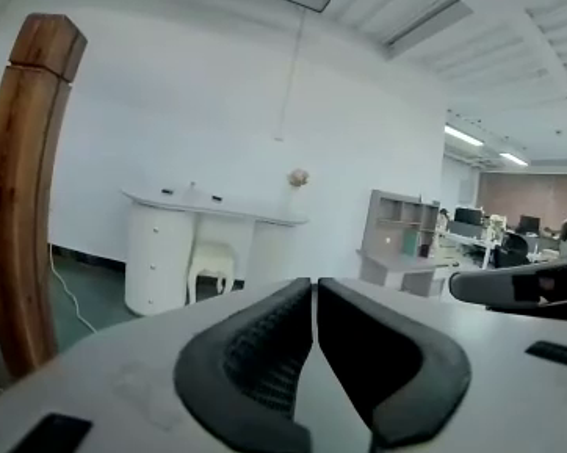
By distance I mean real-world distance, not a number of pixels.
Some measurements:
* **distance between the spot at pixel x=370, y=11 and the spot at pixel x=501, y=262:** 8 ft
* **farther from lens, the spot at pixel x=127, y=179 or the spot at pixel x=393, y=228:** The spot at pixel x=393, y=228
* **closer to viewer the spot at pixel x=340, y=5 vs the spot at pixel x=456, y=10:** The spot at pixel x=456, y=10
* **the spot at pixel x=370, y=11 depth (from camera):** 4 ft
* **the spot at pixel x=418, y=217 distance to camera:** 7 ft
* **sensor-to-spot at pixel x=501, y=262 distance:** 5 ft
